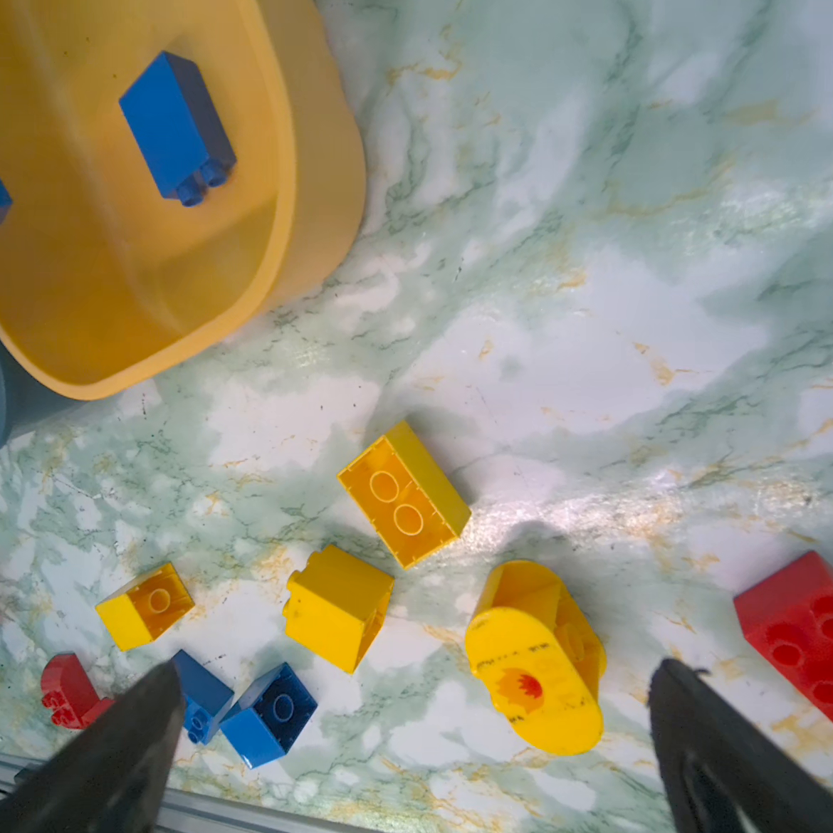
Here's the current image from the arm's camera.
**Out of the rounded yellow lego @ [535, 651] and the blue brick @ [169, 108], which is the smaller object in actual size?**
The blue brick

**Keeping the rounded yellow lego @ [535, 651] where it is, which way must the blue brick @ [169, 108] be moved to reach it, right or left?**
Right

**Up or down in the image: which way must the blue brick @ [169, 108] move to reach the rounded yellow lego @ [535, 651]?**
Down

